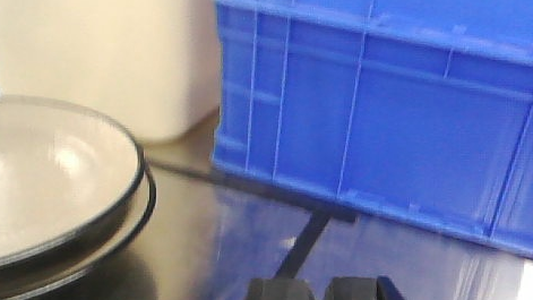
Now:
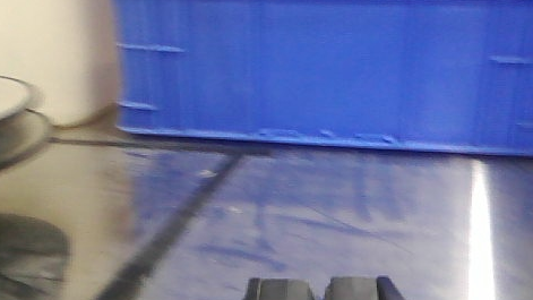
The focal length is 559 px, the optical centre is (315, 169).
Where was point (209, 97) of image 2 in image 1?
[300, 150]
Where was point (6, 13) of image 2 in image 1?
[118, 33]
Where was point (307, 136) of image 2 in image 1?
[391, 206]
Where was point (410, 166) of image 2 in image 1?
[492, 271]
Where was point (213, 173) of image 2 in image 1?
[293, 245]
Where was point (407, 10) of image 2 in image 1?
[523, 111]
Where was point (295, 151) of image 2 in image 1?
[377, 222]
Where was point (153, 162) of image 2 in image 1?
[237, 216]
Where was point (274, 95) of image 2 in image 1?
[365, 161]
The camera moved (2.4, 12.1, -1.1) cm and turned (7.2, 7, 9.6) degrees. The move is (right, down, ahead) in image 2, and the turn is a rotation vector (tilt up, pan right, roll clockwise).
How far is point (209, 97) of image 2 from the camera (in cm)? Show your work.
Same point in image 1: (300, 150)
Lens distortion: small
Corrected for the turn = (300, 150) rotated by (-7.2, -7, -9.6) degrees = (234, 229)
Shift in y = 229 − 97 = 132 px
Pixels from centre = 229 − 169 = 60 px
Depth = (focal length × move down − pixels from centre × move ahead) ÷ shift = (559 × 12.1 − 60 × (-1.1)) ÷ 132 = (6763.9 − (-66)) ÷ 132 = 6829.9 ÷ 132 = 51.7 cm
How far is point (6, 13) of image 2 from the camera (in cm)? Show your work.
Same point in image 1: (118, 33)
Lens distortion: small
Corrected for the turn = (118, 33) rotated by (-7.2, -7, -9.6) degrees = (27, 141)
Shift in y = 141 − 13 = 128 px
Pixels from centre = 141 − 169 = -28 px
Depth = (focal length × move down − pixels from centre × move ahead) ÷ shift = (559 × 12.1 − (-28) × (-1.1)) ÷ 128 = (6763.9 − 30.8) ÷ 128 = 6733.1 ÷ 128 = 52.6 cm
